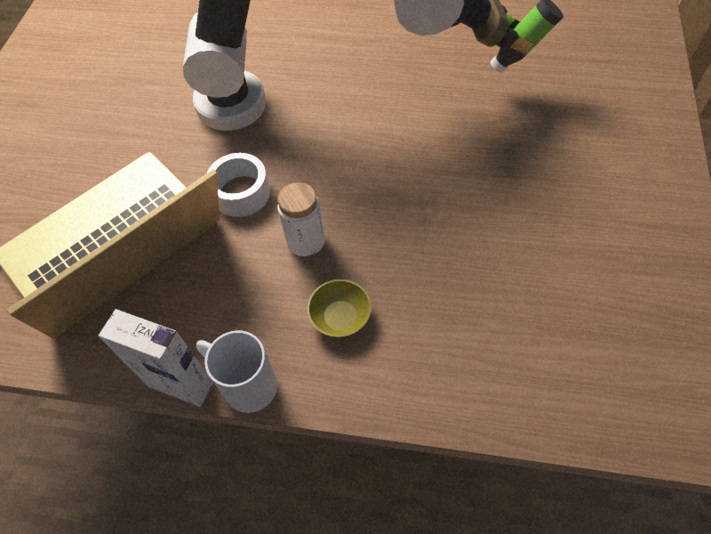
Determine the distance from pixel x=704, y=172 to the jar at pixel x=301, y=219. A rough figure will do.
69 cm.
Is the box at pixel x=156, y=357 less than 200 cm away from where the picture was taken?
Yes.
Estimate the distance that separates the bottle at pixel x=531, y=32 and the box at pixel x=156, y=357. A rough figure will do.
79 cm.
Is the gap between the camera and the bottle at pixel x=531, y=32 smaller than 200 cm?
Yes.
